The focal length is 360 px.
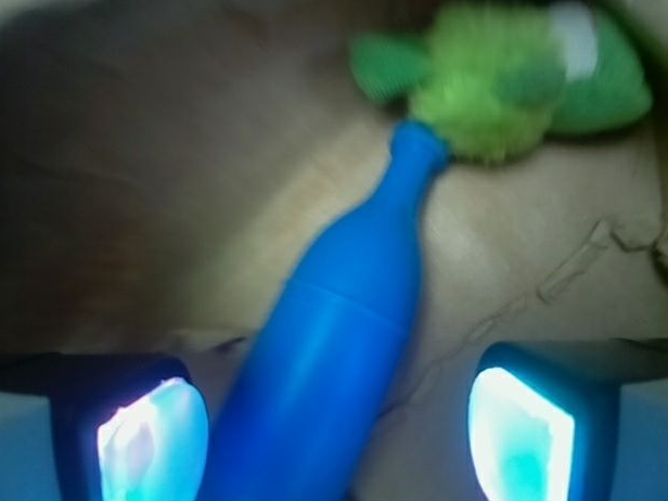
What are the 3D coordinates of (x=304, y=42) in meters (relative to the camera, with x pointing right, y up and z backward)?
(-0.008, 0.057, -0.097)

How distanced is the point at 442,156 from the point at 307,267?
0.049 metres

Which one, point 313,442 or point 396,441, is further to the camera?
point 396,441

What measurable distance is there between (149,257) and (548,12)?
0.127m

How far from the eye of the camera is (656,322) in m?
0.090

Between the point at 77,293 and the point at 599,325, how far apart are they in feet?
0.475

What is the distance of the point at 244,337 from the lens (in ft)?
0.335

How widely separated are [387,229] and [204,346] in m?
0.063

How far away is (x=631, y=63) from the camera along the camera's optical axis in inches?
3.01

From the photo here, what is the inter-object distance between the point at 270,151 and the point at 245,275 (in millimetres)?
39

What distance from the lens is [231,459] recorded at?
6.8cm

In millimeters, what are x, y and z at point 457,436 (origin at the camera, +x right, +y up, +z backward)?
(33, -49, -93)

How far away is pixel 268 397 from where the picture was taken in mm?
72

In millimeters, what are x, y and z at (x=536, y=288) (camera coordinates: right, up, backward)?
(55, -10, -97)

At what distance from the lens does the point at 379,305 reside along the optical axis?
0.078m

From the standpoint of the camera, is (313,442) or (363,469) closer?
(313,442)

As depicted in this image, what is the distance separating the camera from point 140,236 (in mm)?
103

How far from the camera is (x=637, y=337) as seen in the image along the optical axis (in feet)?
0.296

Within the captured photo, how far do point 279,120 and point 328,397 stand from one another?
0.263 ft

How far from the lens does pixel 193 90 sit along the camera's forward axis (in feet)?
0.294

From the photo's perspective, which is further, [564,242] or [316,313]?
[564,242]
